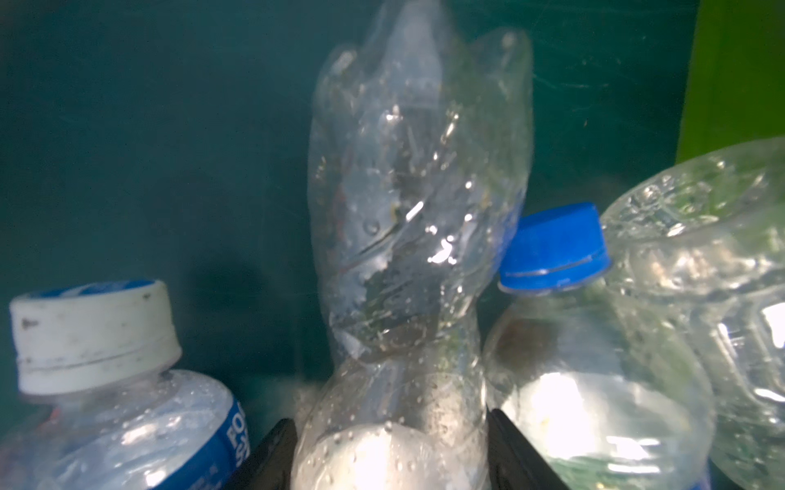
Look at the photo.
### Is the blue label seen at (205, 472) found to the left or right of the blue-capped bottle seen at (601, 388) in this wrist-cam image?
left

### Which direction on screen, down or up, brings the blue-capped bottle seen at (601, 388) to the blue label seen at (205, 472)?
down

